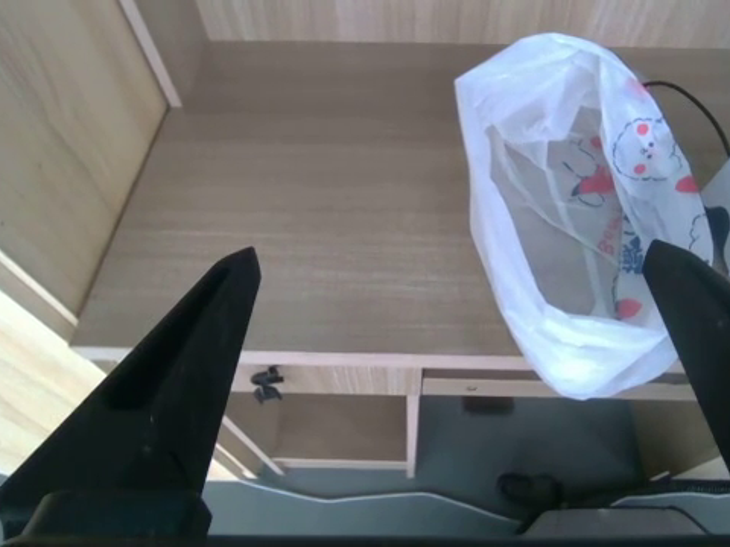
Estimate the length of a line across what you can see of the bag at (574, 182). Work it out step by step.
Physical size ~ 34.0 cm
Edges: (522, 40), (647, 381)
Apparent size = sqrt((647 - 522)**2 + (381 - 40)**2) = 363 px
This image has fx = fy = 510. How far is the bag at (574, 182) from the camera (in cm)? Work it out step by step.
Depth = focal length * physical size / apparent size = 510 * 34.0 / 363 = 47.8 cm
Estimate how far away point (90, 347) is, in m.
0.457
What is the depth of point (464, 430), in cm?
114.0
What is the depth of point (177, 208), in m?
0.540
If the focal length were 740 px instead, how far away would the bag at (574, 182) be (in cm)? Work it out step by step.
Depth = focal length * physical size / apparent size = 740 * 34.0 / 363 = 69.3 cm
